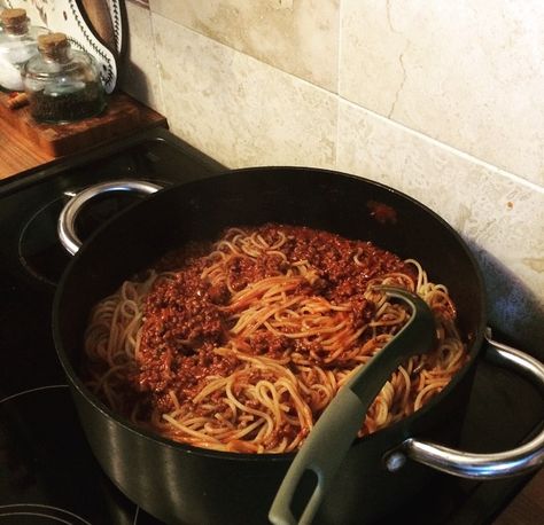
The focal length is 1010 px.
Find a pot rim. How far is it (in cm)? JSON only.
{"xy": [289, 455], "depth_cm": 60.3}
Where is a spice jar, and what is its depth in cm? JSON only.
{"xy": [62, 81], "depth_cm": 100.6}
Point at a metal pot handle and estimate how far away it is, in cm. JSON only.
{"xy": [86, 196], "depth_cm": 84.1}
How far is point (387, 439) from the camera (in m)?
0.615
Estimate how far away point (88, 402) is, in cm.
64.7
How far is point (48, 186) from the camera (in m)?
0.963
